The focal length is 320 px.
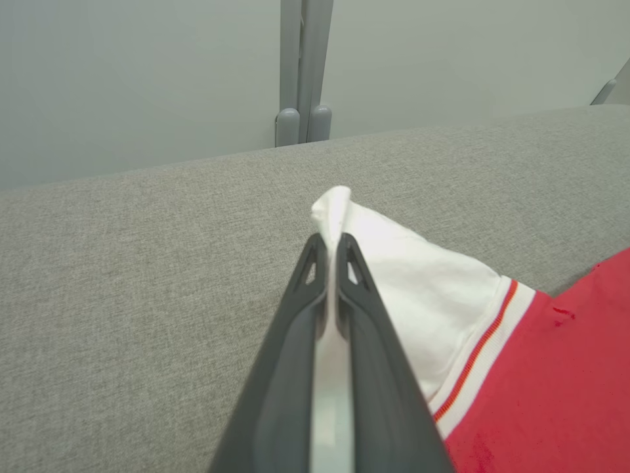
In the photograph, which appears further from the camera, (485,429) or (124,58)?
(124,58)

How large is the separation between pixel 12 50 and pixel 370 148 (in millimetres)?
427

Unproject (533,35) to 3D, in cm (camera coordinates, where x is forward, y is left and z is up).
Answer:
(62.4, -46.2, 42.4)

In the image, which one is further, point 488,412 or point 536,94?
point 536,94

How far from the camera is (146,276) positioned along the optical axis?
178mm

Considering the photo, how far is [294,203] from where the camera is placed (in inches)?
8.80

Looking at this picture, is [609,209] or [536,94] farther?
[536,94]

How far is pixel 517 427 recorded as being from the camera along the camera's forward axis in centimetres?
13.9

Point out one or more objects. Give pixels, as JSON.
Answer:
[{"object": "white sleeve", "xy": [427, 288]}]

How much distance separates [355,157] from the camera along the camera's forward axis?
27.0 cm

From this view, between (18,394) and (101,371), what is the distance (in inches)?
1.36

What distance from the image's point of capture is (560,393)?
15.0 cm

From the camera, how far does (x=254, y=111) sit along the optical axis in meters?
0.52

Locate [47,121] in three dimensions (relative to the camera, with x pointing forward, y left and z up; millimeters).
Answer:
(416, 360, 155)

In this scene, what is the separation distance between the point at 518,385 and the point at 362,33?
1.726ft

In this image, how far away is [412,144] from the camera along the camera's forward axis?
294 mm

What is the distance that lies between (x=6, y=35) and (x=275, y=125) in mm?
357

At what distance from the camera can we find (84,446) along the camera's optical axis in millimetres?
128
